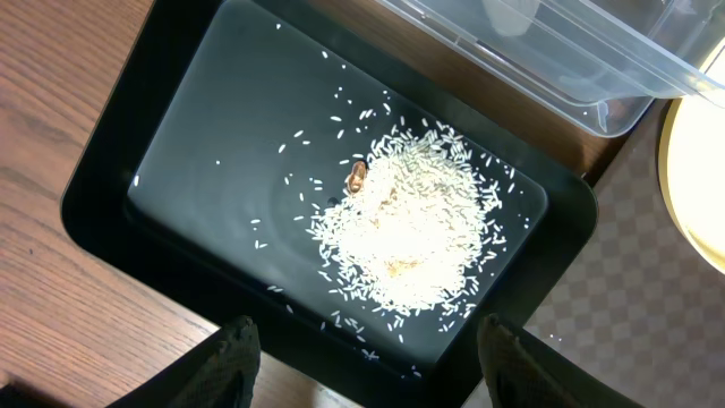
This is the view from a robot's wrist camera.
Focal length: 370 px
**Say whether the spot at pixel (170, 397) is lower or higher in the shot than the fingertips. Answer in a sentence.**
The spot at pixel (170, 397) is lower in the shot.

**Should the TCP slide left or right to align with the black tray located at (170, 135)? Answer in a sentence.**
I'm going with left.

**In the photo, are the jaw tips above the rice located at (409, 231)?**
No.

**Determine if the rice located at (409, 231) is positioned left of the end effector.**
no

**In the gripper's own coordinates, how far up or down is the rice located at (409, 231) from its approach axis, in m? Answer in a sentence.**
Go 0.052 m down.

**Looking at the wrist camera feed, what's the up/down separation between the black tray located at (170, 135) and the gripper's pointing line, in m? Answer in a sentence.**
Shift 0.007 m up to line up.

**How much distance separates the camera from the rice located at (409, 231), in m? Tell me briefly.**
Roughly 0.247 m.

